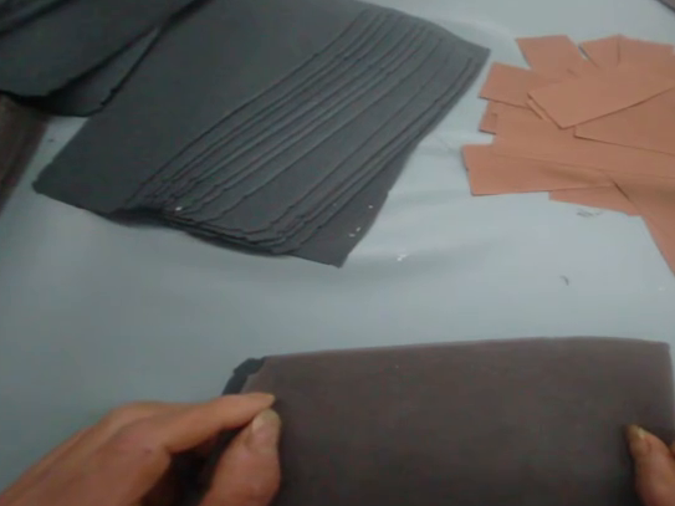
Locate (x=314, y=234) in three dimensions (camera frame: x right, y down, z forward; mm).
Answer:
(-10, -14, 235)

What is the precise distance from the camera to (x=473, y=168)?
0.235 meters

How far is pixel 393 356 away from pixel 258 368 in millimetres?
63

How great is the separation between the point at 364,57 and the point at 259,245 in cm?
16.6

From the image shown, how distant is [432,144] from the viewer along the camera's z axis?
0.811ft

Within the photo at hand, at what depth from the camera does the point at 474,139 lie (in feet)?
0.794

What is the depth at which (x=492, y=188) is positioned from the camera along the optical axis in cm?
22.9

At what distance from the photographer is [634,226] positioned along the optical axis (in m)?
0.202

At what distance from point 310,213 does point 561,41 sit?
0.878 ft

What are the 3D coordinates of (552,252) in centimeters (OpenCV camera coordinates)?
(12.3, 0.2, 21.0)

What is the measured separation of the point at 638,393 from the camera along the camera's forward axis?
0.174 m

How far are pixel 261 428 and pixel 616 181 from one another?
25.2 centimetres

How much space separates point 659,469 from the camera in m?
0.149

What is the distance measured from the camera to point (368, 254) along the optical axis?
0.755 feet

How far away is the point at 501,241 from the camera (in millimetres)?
219

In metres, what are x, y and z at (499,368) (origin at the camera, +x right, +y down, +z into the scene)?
(0.081, 0.080, 0.197)
